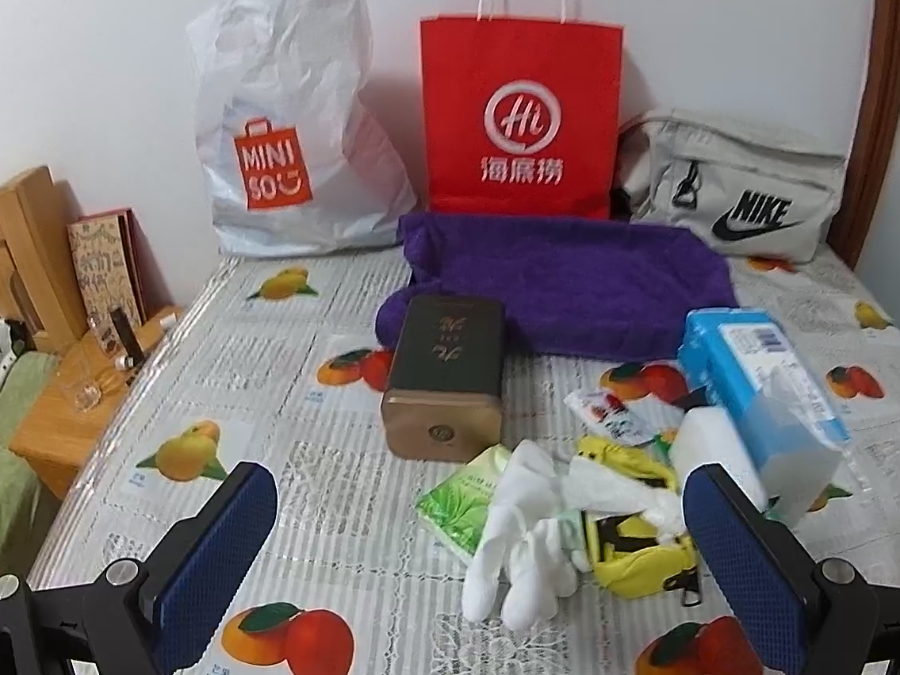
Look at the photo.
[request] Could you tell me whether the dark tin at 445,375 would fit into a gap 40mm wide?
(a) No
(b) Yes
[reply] a
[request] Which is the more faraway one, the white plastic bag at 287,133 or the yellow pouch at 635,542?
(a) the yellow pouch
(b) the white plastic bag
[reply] b
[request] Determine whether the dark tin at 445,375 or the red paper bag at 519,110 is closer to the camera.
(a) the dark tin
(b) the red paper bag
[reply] a
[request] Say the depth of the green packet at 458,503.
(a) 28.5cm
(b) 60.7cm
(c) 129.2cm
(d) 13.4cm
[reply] a
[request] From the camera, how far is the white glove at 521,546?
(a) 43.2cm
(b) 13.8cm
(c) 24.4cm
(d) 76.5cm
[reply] c
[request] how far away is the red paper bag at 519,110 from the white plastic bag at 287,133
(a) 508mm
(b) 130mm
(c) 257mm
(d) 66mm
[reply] c
